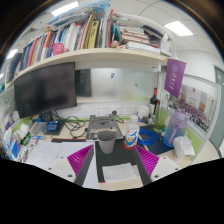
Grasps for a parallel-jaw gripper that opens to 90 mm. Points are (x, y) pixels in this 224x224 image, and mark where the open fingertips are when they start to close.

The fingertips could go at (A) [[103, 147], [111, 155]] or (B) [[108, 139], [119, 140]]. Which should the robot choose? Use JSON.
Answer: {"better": "B", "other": "finger_hits_object"}

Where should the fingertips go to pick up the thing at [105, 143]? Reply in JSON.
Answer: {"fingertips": [[96, 143], [116, 142]]}

